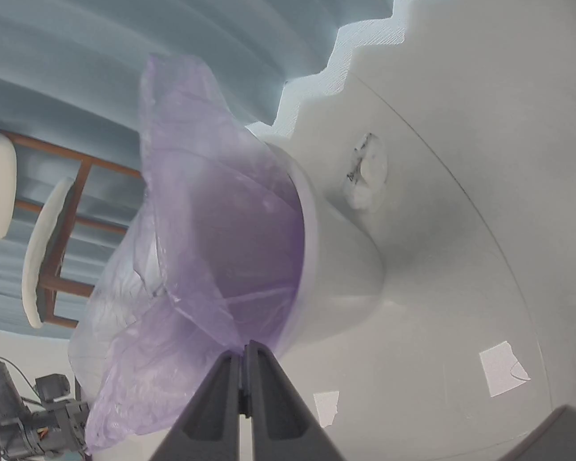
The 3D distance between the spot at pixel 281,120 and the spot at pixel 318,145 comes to sixteen centimetres.
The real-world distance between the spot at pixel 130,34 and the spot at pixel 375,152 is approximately forty-eight centimetres.
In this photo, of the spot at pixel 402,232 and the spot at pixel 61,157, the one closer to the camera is the spot at pixel 402,232.
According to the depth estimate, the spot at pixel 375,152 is thirty-one centimetres from the camera.
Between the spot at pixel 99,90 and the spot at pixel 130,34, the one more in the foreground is the spot at pixel 130,34.
